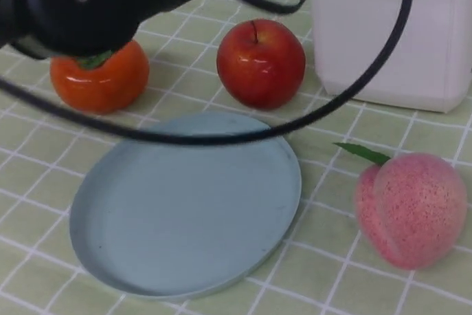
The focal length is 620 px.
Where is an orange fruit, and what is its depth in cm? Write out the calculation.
Location: (100, 78)
Endpoints: (55, 91), (149, 71)
Size in the image = sqrt((149 - 55)^2 + (91 - 71)^2) = 96 px
Real size ≈ 8.7 cm
Distance from the camera = focal length * real size / size in the image = 620 * 8.7 / 96 = 56.2 cm
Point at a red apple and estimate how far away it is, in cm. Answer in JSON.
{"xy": [260, 62], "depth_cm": 53.4}
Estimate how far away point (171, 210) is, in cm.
51.0
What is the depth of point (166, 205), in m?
0.514
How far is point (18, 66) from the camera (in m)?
0.689
